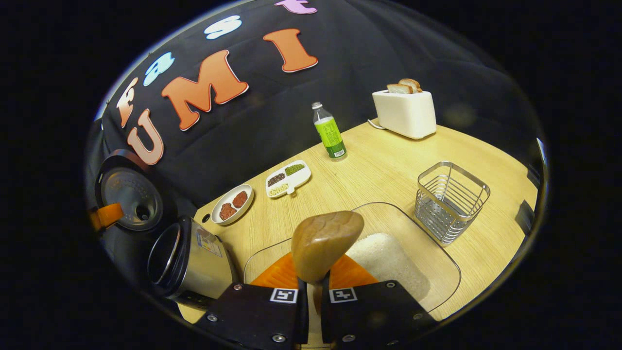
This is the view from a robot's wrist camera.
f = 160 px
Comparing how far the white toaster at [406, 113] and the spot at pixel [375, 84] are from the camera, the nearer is the white toaster at [406, 113].
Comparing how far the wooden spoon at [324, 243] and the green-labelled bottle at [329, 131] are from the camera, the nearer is the wooden spoon.
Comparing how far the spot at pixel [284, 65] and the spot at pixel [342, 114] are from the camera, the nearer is the spot at pixel [284, 65].
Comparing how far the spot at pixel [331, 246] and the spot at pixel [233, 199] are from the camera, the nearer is the spot at pixel [331, 246].
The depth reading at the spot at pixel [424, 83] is 48.9cm.
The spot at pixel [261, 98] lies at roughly 53.0cm from the camera.
